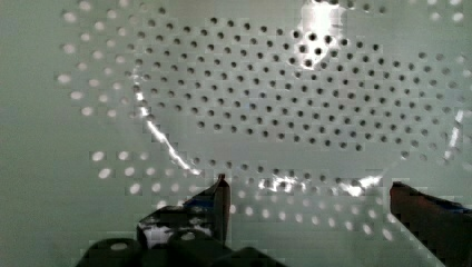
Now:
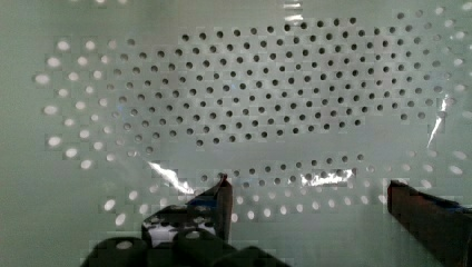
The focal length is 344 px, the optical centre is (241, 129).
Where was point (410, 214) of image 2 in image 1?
on the gripper
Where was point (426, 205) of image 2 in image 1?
on the gripper
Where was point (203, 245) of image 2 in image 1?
on the gripper
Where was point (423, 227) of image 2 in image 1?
on the gripper
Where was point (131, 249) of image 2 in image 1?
on the gripper
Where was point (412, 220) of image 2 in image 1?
on the gripper
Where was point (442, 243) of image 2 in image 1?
on the gripper
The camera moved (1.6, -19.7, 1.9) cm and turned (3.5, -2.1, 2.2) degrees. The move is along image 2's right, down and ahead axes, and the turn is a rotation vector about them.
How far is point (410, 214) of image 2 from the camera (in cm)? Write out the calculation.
Same point in image 1: it moves with the camera, so can't triangulate
Depth by eye ≈ 15.2 cm
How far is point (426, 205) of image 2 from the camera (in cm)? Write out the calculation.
Same point in image 1: it moves with the camera, so can't triangulate
Depth by eye ≈ 13.9 cm
